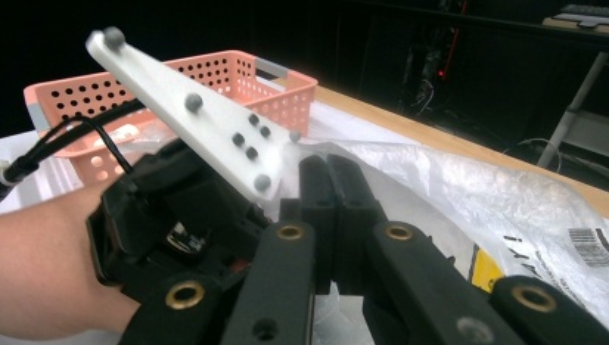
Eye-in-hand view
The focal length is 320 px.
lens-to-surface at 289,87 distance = 0.44 m
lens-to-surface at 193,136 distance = 0.11 m
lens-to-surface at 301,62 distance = 1.40 m
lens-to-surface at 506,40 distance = 1.44 m
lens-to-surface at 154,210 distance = 0.13 m
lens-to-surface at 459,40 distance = 1.64 m
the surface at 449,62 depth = 1.72 m
